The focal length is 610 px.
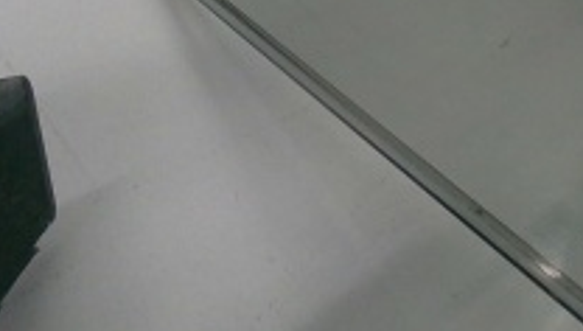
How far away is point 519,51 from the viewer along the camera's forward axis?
15.2cm

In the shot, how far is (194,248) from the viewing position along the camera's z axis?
10.8cm

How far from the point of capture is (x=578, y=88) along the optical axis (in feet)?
0.498

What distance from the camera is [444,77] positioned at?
0.142 metres

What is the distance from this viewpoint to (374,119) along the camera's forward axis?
130 millimetres

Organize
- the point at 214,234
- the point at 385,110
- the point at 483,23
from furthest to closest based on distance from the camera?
the point at 483,23 > the point at 385,110 > the point at 214,234

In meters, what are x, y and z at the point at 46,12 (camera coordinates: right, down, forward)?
(-0.048, -0.030, 0.120)

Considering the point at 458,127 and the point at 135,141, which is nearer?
the point at 135,141

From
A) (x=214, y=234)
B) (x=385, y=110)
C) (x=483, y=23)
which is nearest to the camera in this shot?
(x=214, y=234)

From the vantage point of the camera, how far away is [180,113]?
0.119m

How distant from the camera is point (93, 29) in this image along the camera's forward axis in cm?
12.2

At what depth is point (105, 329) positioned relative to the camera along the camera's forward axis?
99 mm

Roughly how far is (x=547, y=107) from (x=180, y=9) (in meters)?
0.090

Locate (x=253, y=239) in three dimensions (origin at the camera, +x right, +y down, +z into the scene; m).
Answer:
(-0.007, 0.013, 0.112)

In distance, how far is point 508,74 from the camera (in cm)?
14.8

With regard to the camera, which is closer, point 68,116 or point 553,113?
point 68,116

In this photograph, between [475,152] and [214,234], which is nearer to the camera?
[214,234]

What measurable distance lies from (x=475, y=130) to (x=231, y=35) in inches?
2.31

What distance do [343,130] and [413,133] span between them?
0.017m

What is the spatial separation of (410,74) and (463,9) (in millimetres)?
29

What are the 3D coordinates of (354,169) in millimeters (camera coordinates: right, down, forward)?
(13, 1, 124)

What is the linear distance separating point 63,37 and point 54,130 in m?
0.020
